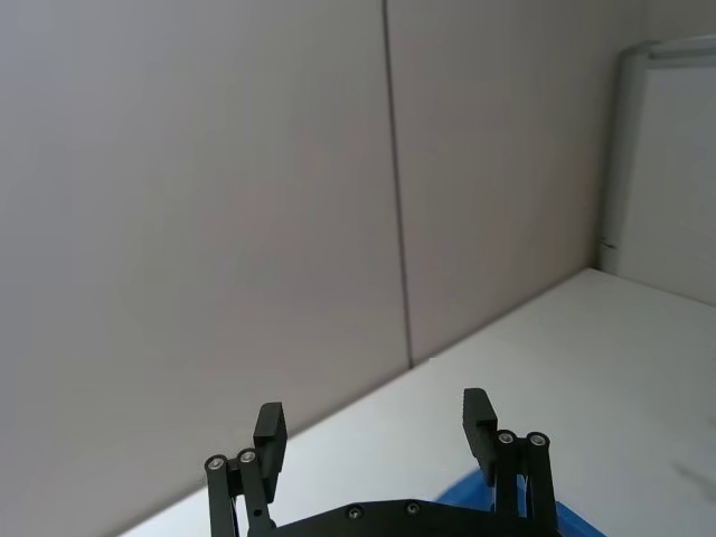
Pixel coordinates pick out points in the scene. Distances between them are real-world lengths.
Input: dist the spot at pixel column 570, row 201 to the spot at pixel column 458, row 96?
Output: 316 mm
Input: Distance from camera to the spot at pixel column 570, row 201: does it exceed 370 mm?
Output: yes
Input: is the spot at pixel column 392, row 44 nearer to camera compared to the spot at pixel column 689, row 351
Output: yes
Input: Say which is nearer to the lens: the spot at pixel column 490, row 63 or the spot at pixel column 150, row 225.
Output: the spot at pixel column 150, row 225
